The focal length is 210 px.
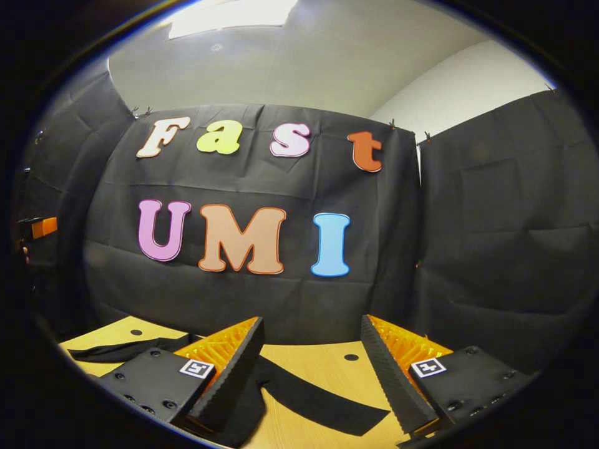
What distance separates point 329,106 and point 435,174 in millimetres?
1947

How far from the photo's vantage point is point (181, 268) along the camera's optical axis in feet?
2.43

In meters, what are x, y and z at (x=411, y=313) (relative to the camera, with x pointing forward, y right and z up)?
(0.872, 0.593, -0.519)

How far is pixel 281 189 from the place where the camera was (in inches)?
35.49

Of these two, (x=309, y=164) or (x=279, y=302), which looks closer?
(x=279, y=302)

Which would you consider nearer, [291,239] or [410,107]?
[291,239]

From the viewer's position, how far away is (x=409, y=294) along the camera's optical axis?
2.914 feet

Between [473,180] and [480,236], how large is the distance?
0.32 metres

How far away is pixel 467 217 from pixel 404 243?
357 mm

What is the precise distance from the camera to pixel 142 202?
0.80 metres

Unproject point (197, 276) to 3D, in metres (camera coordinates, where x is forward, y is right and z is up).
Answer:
(0.742, -0.420, -0.230)

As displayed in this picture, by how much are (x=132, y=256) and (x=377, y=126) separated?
1574 mm

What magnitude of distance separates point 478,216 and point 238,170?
3.704 ft

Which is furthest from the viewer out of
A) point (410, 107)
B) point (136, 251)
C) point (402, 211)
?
point (410, 107)

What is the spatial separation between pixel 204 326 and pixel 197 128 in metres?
1.18

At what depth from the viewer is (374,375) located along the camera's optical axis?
455 mm

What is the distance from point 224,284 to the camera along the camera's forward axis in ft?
2.47

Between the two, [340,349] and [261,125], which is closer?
[340,349]

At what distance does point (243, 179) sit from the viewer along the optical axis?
0.90 metres

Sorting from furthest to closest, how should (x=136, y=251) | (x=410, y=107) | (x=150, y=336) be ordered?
(x=410, y=107), (x=136, y=251), (x=150, y=336)

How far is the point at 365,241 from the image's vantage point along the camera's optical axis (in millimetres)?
887

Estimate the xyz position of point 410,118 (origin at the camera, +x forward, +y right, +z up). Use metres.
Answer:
(1.488, 1.007, 1.170)

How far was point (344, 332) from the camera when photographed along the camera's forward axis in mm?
754
